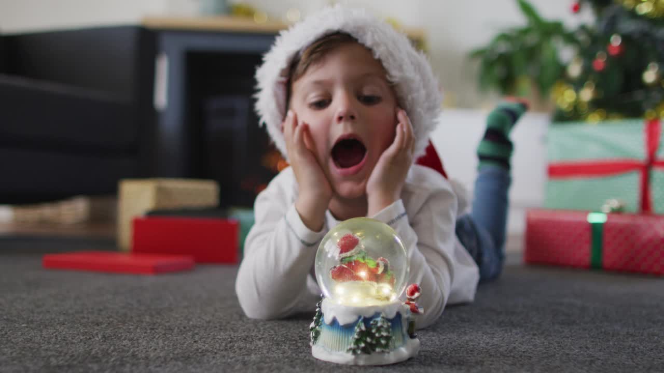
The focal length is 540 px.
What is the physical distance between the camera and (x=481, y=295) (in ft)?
3.19

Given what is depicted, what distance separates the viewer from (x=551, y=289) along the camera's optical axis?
1.05 metres

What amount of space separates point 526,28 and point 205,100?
5.01 feet

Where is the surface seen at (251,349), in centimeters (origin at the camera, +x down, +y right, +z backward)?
(17, -9, -57)

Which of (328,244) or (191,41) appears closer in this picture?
(328,244)

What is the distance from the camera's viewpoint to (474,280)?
0.89 m

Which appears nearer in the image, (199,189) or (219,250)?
(219,250)

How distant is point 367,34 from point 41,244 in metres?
1.48

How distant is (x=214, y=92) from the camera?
2.65 metres

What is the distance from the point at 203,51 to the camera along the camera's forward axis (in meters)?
2.49

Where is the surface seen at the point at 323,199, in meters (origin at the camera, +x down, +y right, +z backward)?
(0.02, -0.01, -0.69)

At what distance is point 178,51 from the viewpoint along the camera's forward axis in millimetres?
2432

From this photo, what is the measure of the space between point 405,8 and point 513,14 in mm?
580

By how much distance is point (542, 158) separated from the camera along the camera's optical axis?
2436 mm

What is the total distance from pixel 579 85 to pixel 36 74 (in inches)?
79.4

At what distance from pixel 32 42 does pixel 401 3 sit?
179 cm

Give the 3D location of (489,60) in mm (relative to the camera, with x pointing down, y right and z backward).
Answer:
(-581, 730, -2477)

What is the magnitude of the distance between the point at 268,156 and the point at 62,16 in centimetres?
144

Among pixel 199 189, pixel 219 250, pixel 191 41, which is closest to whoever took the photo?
pixel 219 250

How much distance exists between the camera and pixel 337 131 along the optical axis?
73 centimetres

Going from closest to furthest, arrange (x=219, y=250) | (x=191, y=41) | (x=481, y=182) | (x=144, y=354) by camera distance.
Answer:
(x=144, y=354) → (x=481, y=182) → (x=219, y=250) → (x=191, y=41)

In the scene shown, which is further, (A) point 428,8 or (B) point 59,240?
(A) point 428,8

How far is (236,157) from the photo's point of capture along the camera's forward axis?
261cm
